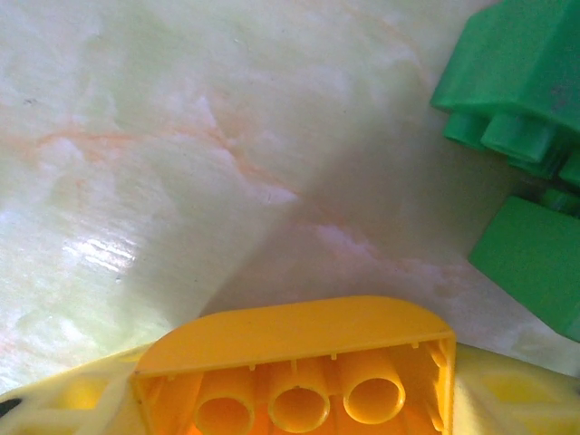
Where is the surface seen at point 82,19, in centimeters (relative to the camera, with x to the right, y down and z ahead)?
(-4.3, -4.1, 7.1)

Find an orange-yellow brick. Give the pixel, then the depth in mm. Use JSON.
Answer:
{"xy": [299, 349], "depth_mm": 67}

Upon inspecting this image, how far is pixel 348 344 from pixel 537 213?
0.05 m

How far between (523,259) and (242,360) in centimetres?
5.8

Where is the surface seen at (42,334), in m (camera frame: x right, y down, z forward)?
(-0.066, 0.031, 0.092)

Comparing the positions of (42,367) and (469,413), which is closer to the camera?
(469,413)

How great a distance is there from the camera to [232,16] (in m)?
0.07

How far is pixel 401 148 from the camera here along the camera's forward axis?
8.0 centimetres

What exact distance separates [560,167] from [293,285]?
0.200ft

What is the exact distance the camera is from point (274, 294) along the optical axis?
9.0cm

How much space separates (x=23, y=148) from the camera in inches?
3.08

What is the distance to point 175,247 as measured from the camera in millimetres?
86

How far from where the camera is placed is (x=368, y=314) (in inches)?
3.10

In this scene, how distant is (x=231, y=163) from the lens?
8.0cm

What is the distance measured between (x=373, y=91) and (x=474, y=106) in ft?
0.08

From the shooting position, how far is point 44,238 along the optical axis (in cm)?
8.4
